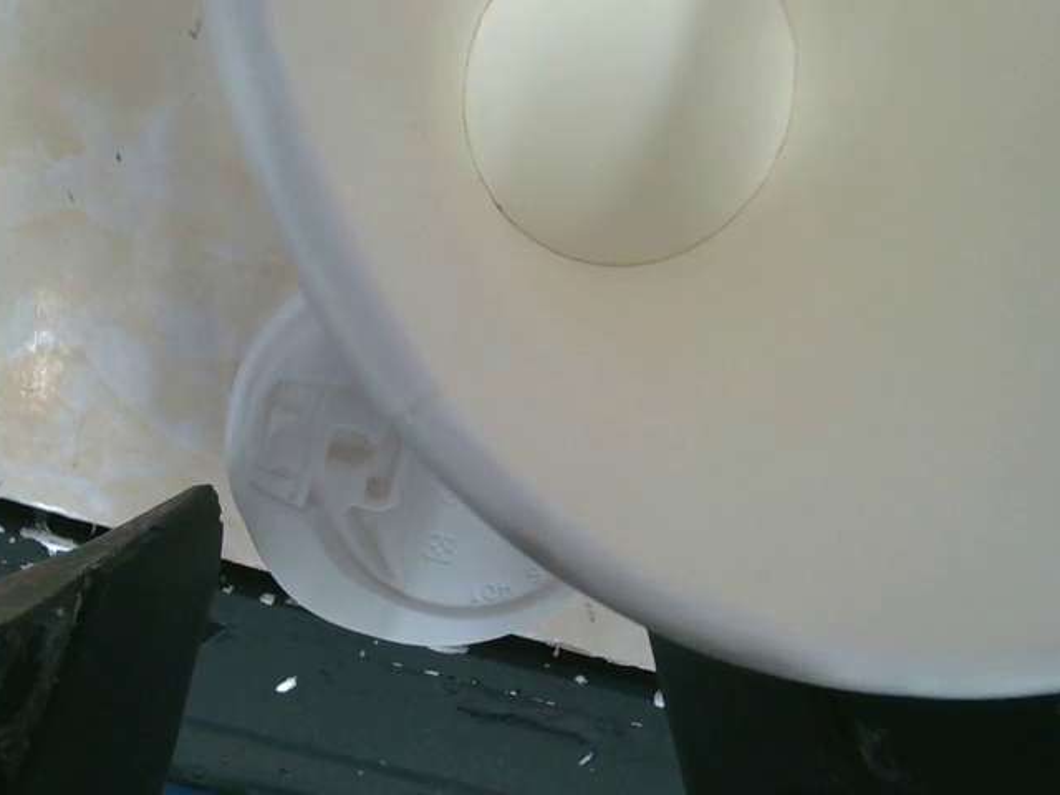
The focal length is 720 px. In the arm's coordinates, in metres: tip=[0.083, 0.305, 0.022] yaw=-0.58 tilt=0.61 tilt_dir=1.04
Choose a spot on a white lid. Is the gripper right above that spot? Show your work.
White lid: at (383, 554)
Spot straight below the gripper: (427, 485)
Gap right in the picture ~ -0.011 m
Gap up in the picture ~ -0.017 m
Picture right, in the arm's axes = (cos(yaw), sin(yaw)) = (cos(-0.58), sin(-0.58)) = (0.836, -0.548)
Picture up, in the arm's axes = (-sin(yaw), cos(yaw)) = (0.548, 0.836)
Move = gap right * picture right + gap up * picture up = -0.011 * (0.836, -0.548) + (-0.017) * (0.548, 0.836) = (-0.019, -0.008) m
Goal = tip + move = (0.083, 0.305) + (-0.019, -0.008) = (0.064, 0.297) m
Length of the move = sqrt((-0.019)**2 + (-0.008)**2) = 0.021 m
Lined up (within 0.02 m)? 0.021 >= 0.02, so no
